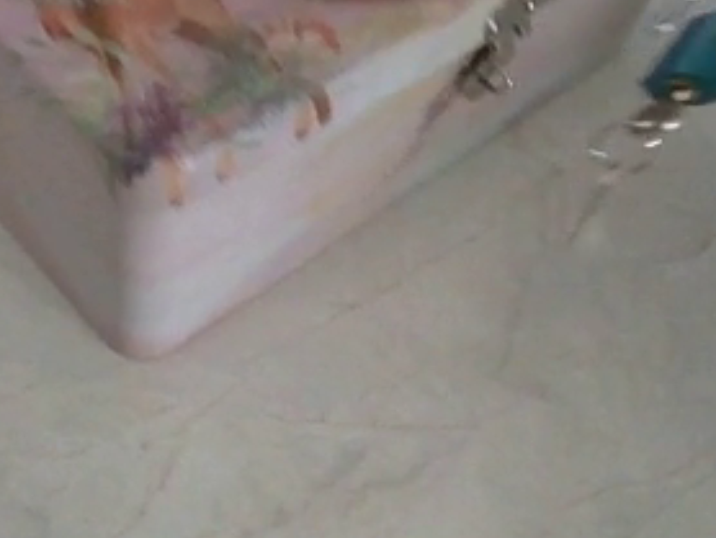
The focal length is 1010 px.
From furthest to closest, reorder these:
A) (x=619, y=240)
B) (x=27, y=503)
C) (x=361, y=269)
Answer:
(x=619, y=240)
(x=361, y=269)
(x=27, y=503)

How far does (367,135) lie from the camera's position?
0.882ft

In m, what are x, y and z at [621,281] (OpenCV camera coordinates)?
(0.084, 0.004, 0.331)

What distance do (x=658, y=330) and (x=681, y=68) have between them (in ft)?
0.298

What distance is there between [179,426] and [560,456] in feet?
0.353

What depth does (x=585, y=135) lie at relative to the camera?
1.205 feet

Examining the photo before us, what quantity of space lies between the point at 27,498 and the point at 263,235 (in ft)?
0.302

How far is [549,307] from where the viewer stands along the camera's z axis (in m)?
0.320

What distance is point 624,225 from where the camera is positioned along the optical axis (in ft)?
1.135

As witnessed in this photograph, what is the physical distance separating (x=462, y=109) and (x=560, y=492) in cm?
11.5

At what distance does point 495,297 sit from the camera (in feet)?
1.043

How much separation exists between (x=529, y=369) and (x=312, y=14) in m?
0.124

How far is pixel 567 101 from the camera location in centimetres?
37.5

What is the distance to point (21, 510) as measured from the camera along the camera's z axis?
249mm

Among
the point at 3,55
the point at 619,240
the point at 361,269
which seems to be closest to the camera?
the point at 3,55

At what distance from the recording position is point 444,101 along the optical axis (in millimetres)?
292

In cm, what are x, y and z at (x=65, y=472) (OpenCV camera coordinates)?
(-7.6, 5.3, 25.7)

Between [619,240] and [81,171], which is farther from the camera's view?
[619,240]

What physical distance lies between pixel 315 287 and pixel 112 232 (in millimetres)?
88

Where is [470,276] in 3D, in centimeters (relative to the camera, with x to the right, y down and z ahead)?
(3.4, 0.3, 32.1)

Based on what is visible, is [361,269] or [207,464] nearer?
[207,464]

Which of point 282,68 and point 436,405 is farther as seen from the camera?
point 436,405

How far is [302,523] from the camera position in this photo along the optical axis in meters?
0.263
